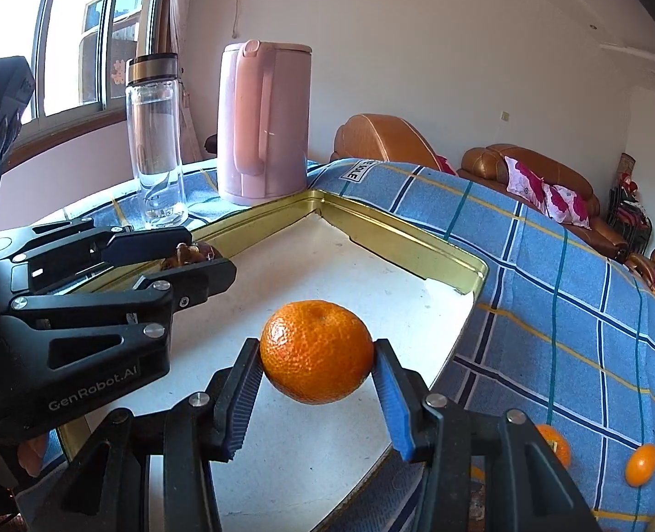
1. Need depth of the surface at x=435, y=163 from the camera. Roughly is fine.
112 centimetres
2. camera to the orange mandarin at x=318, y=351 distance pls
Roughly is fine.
10 centimetres
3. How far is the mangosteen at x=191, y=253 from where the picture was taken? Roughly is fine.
14 centimetres
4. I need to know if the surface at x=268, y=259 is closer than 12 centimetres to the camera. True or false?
False
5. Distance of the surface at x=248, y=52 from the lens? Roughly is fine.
22 centimetres
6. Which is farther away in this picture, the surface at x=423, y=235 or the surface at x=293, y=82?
The surface at x=293, y=82
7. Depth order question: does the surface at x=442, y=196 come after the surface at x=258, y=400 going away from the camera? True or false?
True
